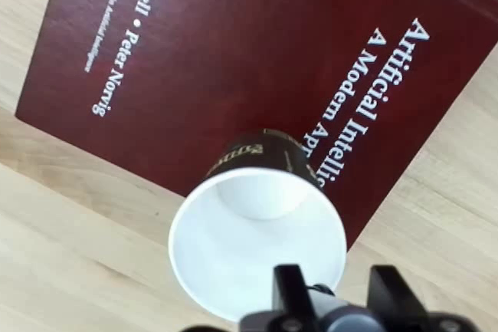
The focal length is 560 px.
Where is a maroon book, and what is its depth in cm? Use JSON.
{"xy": [191, 57], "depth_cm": 34.0}
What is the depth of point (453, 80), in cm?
33.5
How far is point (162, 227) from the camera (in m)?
0.44
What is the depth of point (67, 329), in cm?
50.1
